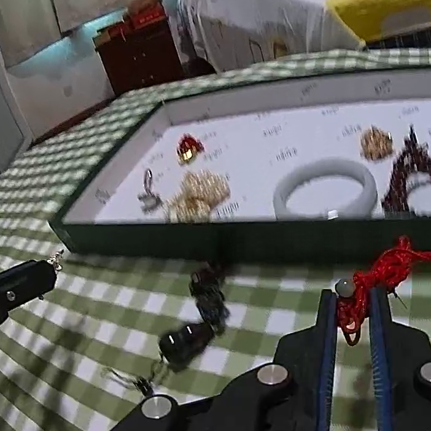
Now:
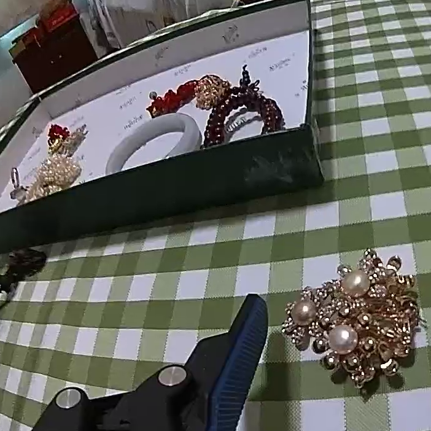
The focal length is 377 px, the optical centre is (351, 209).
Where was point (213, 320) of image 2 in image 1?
hidden
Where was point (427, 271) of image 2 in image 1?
out of view
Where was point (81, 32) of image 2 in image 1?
[169, 35]
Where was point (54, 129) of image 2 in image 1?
[186, 140]
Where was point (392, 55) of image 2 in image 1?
out of view
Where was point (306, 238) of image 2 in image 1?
out of view
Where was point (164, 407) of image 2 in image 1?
on the gripper
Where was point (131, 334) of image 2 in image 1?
hidden
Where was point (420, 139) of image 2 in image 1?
out of view
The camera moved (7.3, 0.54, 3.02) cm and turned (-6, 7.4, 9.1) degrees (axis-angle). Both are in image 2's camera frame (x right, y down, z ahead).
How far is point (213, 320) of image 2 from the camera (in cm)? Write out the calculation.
In image 1: hidden, so can't triangulate
Depth by eye ≈ 13.6 cm
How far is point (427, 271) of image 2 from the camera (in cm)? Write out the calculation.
In image 1: out of view, so can't triangulate
Depth by eye ≈ 13.7 cm
